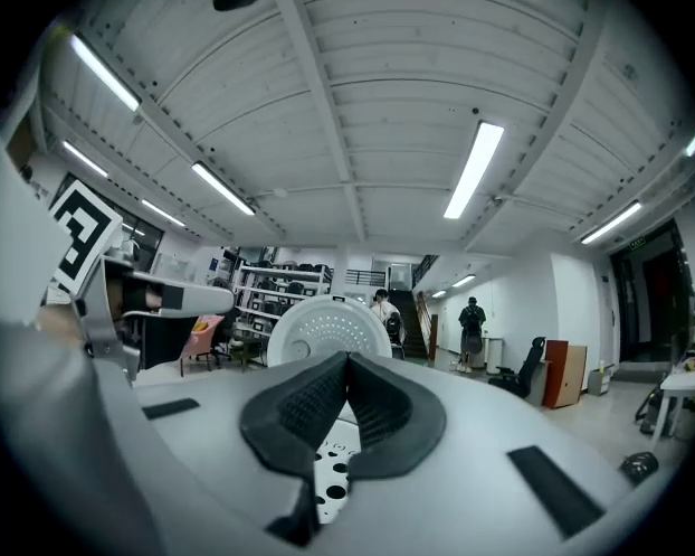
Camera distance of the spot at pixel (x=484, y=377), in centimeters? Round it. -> About 238 cm.
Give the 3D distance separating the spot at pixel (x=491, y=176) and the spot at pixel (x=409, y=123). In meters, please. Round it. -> About 1.15 m.
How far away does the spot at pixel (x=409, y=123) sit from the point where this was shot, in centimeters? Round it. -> About 113 cm.
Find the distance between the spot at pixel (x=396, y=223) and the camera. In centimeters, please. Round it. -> About 276 cm.
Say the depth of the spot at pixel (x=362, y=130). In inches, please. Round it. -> About 51 in.
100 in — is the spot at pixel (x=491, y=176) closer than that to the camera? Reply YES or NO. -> YES.
